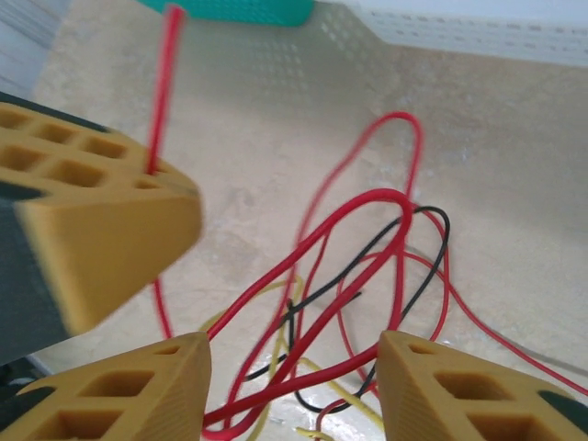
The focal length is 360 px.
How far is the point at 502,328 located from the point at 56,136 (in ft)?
0.849

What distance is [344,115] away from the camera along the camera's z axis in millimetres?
305

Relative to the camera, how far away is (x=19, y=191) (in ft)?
0.222

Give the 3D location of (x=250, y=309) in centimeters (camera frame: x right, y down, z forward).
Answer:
(-3.5, 7.7, 30.7)

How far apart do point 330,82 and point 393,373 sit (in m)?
0.281

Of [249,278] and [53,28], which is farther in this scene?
[53,28]

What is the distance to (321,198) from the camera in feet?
0.984

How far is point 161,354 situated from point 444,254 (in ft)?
0.728

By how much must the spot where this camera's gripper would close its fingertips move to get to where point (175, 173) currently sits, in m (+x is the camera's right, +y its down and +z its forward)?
(-0.033, -0.046, 0.006)

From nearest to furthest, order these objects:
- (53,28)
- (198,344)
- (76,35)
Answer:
(198,344) < (76,35) < (53,28)

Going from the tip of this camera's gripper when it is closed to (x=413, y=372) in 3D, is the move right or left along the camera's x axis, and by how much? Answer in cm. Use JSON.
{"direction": "right", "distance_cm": 2.3}

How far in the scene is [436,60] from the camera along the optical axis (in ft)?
0.922

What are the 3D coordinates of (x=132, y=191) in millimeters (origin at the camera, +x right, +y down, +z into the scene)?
(-37, -6, 83)

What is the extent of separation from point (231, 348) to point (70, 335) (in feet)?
0.787

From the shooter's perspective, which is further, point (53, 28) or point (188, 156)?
point (53, 28)

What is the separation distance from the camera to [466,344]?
0.239 meters

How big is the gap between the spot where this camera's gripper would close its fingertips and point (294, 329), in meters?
0.201

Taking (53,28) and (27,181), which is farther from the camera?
(53,28)

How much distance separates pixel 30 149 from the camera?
0.081 m

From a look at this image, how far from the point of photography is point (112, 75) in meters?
0.440

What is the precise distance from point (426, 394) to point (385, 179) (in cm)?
23.2

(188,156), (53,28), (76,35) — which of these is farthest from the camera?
(53,28)

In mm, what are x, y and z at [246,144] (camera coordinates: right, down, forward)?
(-42, -69, 340)

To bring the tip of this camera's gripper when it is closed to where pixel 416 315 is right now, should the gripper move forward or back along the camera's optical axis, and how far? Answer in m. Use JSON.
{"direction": "forward", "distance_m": 0.160}

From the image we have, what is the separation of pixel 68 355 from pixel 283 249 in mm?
275

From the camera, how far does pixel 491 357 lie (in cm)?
23.2

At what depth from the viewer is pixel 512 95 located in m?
0.255
